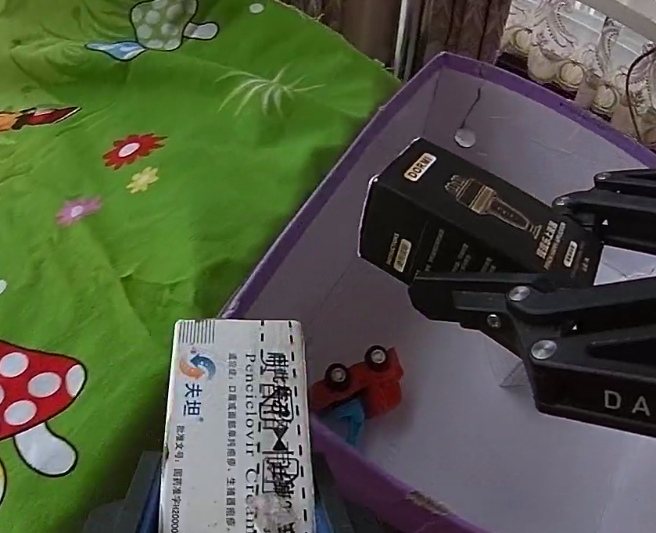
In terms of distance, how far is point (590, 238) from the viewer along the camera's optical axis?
6.23 inches

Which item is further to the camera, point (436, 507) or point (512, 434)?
point (512, 434)

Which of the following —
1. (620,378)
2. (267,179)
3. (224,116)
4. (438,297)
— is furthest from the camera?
(224,116)

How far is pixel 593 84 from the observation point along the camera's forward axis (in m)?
1.32

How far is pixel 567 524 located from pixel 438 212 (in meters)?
0.22

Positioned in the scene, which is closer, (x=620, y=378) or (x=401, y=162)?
(x=620, y=378)

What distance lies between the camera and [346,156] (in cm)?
23.9

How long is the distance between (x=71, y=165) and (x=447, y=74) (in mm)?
279

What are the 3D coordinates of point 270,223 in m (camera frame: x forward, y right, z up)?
(0.212, -0.025, 0.019)

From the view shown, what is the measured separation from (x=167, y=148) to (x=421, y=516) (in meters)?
0.21

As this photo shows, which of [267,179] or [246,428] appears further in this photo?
[267,179]

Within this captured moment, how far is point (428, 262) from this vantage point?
169 millimetres

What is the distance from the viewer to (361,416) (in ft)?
0.84

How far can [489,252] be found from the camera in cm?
15.1

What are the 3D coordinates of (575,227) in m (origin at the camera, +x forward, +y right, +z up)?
(0.161, 0.092, 0.017)

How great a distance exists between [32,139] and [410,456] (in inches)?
11.75

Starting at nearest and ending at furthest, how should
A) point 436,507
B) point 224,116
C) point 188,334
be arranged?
point 188,334
point 436,507
point 224,116

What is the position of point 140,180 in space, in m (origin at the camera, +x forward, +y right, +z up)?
(0.227, -0.092, 0.045)

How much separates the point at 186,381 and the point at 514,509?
0.23 metres

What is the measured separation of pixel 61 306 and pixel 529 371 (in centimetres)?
17.6

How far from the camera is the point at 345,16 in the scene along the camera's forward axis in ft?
3.75

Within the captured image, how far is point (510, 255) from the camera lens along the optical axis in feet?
0.48

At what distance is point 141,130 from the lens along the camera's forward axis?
25.8 cm
